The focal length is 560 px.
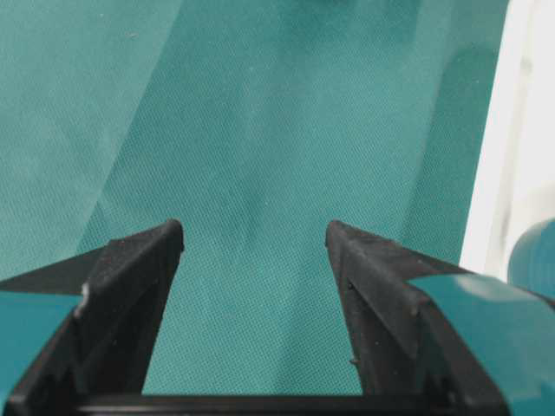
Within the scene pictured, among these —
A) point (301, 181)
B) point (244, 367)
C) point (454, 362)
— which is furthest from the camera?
point (301, 181)

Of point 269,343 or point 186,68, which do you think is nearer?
point 269,343

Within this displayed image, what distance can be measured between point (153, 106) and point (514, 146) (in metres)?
0.189

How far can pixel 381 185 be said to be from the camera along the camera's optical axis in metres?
0.280

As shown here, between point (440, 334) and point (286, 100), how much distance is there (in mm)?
213

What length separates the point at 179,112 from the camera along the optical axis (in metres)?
0.269

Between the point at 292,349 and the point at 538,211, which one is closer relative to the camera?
the point at 292,349

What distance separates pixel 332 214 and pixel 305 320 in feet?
0.172

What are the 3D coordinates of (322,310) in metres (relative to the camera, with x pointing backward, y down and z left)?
(-0.258, 0.043, -0.022)

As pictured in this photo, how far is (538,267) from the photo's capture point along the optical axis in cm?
26.4

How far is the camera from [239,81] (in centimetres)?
27.9

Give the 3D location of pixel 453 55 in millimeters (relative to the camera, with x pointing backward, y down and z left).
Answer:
(-309, -88, -99)

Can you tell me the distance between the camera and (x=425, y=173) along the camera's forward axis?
286 mm

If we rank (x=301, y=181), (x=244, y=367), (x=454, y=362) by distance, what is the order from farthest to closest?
(x=301, y=181) > (x=244, y=367) > (x=454, y=362)

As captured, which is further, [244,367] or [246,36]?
[246,36]

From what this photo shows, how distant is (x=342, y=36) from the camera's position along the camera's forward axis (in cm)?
29.8

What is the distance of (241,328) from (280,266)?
34 mm

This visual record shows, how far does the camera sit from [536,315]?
84mm

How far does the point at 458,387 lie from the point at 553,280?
0.211 metres

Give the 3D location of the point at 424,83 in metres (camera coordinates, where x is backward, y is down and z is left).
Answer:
(-0.300, -0.071, -0.080)

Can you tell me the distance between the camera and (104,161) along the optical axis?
255 millimetres

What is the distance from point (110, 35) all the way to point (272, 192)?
10.9cm

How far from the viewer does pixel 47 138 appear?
0.828 feet
